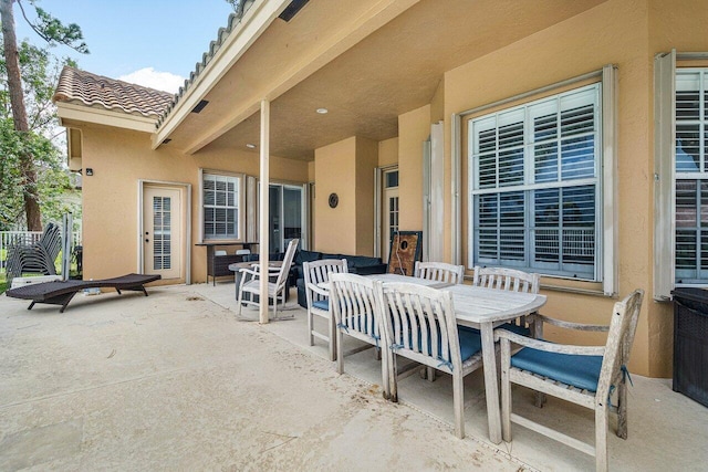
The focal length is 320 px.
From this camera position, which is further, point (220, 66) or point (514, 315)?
point (220, 66)

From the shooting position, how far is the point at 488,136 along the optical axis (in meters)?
3.39

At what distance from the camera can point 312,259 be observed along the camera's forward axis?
604 centimetres

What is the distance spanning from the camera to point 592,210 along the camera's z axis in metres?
2.68

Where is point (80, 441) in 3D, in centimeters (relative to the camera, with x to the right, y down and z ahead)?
(-147, 111, 170)

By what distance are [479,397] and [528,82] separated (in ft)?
9.29

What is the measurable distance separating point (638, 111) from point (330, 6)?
2496 mm

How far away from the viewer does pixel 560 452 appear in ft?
5.19

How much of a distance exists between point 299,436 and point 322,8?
297 cm

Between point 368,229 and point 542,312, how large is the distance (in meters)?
3.85

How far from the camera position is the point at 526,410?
1.97m

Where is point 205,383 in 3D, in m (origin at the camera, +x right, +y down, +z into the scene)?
(-1.11, 1.10, 2.36)

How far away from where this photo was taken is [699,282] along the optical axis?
7.78 ft

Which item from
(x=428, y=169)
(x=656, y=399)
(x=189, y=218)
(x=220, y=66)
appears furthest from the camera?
(x=189, y=218)

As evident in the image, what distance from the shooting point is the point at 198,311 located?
14.7ft

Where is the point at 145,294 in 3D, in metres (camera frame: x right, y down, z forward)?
(-3.63, 1.02, 5.50)

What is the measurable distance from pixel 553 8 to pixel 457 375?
2991mm

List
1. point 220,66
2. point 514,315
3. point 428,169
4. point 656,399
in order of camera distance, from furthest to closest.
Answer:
point 428,169
point 220,66
point 656,399
point 514,315

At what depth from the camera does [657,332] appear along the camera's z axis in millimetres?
2387

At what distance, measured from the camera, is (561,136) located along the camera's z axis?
9.37ft

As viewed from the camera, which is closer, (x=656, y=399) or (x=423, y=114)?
(x=656, y=399)

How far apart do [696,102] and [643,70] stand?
18.5 inches

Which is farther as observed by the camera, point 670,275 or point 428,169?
point 428,169
